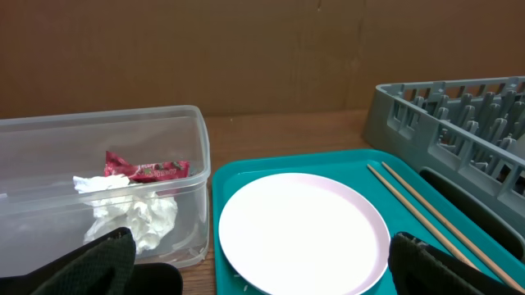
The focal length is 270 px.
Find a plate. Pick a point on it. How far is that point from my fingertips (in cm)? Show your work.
Where the fingertips would meet: at (260, 242), depth ≈ 9.5 cm
Plate: at (305, 236), depth ≈ 30.2 cm
Ahead = object depth - fingertip depth = 30.2 - 9.5 = 20.7 cm
Right of the fingertips ≈ 4.9 cm
Down from the fingertips ≈ 6.6 cm
Distance = sqrt(ahead^2 + right^2 + down^2) = sqrt(20.7^2 + 4.9^2 + 6.6^2) = 22.3 cm
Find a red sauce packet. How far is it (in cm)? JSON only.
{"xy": [146, 173], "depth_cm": 34.2}
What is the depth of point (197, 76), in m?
0.565
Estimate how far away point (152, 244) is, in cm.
24.9
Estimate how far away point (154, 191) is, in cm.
22.1
